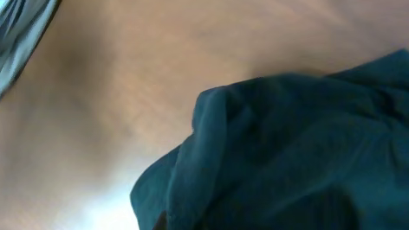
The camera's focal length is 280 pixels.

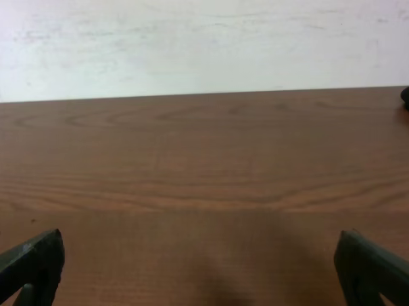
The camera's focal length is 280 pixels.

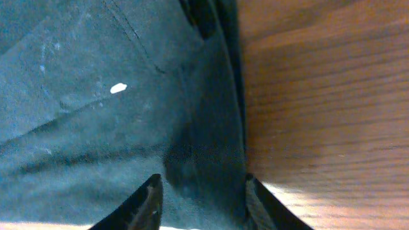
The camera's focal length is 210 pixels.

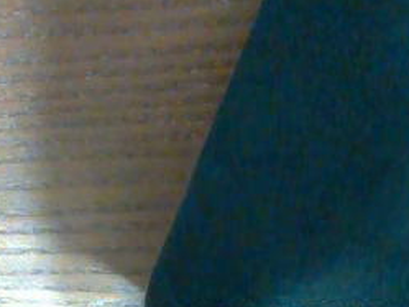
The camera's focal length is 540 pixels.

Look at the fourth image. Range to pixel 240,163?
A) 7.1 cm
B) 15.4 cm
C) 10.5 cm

C

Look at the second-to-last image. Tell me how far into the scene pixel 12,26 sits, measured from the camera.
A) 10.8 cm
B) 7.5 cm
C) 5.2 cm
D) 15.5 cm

A

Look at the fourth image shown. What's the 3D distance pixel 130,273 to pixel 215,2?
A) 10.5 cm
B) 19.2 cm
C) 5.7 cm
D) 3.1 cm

C

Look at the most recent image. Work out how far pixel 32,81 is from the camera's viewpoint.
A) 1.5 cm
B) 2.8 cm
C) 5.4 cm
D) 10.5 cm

D

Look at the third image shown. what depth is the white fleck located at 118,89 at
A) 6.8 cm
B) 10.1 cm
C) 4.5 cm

B

